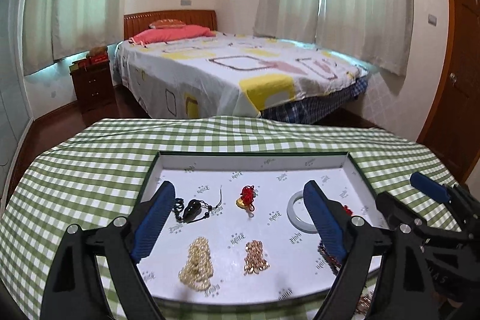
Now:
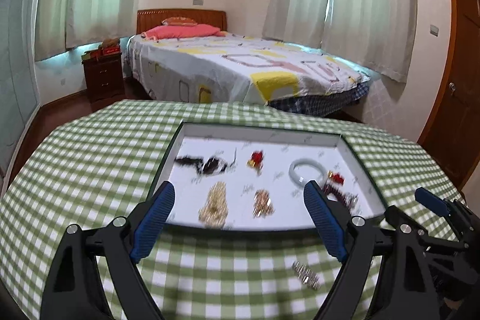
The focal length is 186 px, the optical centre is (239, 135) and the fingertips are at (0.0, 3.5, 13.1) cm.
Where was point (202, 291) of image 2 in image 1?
out of view
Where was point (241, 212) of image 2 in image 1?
[229, 270]
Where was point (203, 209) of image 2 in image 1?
[184, 270]
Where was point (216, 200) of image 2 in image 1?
[197, 261]
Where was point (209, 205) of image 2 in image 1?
[190, 266]
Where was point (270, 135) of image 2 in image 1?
[264, 161]
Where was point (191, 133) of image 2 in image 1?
[169, 164]
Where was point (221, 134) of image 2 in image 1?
[205, 165]
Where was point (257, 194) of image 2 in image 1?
[248, 246]
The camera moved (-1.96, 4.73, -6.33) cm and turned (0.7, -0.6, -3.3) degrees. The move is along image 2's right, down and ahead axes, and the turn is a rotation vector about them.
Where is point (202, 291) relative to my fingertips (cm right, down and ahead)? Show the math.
Match in image 1: out of view, so can't triangulate
Depth by eye: about 13.3 cm
Right of the camera: about -3.7 cm
Down from the camera: about 15.5 cm
From the fingertips = (right, down, depth) - fingertips = (-3.7, 15.5, 13.3) - (0.0, 3.5, 13.1) = (-3.7, 12.0, 0.2) cm
Between the fingers? no
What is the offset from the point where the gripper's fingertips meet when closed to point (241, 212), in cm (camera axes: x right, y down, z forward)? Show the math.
Match in image 1: (229, 270)
Lens distortion: too large to triangulate
Depth by eye: about 22.2 cm
Right of the camera: about 0.2 cm
Down from the camera: about 9.9 cm
From the fingertips = (right, down, depth) - fingertips = (0.2, 9.9, 22.2) - (0.0, 3.5, 13.1) = (0.2, 6.4, 9.1) cm
Between the fingers? no
